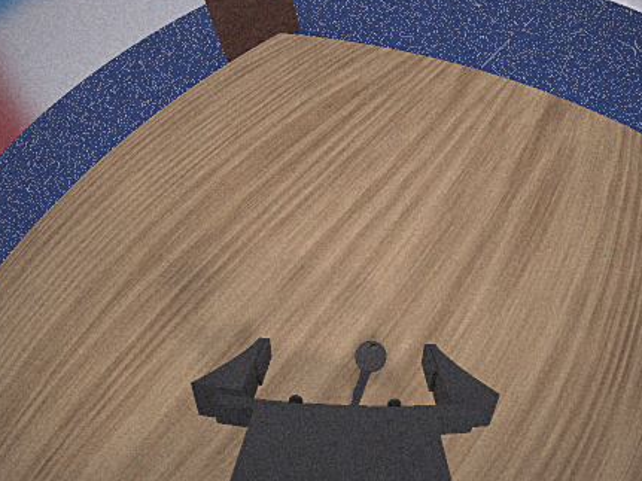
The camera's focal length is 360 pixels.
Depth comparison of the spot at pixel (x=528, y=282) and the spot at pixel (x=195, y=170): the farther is the spot at pixel (x=195, y=170).
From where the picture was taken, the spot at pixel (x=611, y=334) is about 17.4 cm away.
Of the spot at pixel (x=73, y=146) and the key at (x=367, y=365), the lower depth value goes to the key at (x=367, y=365).
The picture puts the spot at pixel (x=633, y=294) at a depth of 18.3 cm.
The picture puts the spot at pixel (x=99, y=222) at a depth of 34.7 cm.
